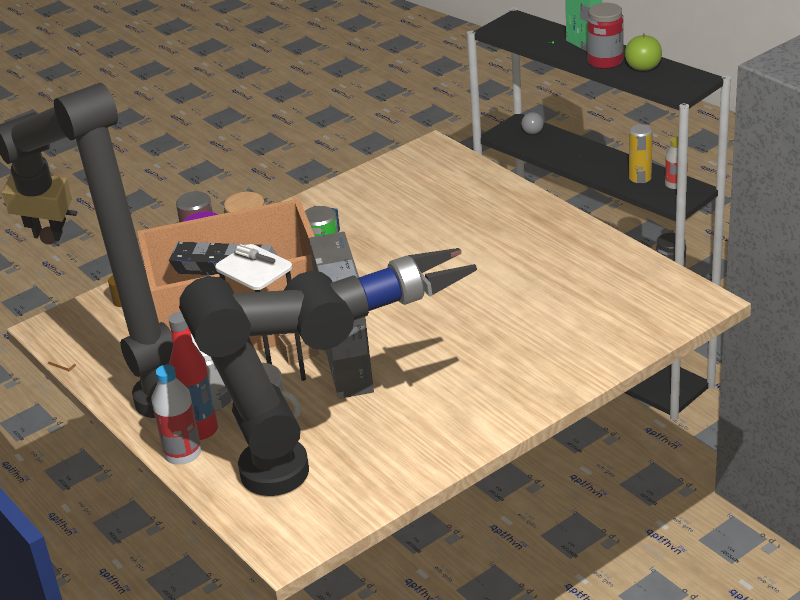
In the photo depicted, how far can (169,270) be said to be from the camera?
2844mm

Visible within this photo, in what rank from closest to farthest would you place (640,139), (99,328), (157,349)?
(157,349)
(99,328)
(640,139)

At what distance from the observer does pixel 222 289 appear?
7.461 ft

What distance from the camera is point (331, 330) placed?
7.570ft

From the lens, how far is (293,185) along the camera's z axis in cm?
489.5

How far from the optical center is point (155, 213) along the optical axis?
15.826ft

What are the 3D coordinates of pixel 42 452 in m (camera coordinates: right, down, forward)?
(-0.906, 0.387, 3.932)

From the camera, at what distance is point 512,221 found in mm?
3034

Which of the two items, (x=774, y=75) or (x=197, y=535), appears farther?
(x=197, y=535)

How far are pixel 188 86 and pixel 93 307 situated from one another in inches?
106.76

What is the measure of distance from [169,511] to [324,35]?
2532 millimetres

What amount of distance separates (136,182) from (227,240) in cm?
222.8

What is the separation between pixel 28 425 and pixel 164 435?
1.64m

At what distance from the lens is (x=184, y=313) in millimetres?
2280

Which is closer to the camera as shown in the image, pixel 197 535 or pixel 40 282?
pixel 197 535

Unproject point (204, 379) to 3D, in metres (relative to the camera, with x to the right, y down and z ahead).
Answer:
(-0.317, 0.129, 2.516)

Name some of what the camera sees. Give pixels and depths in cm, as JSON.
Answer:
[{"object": "bottle", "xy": [193, 375], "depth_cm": 249.5}]

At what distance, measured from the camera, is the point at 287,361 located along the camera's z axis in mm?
2717
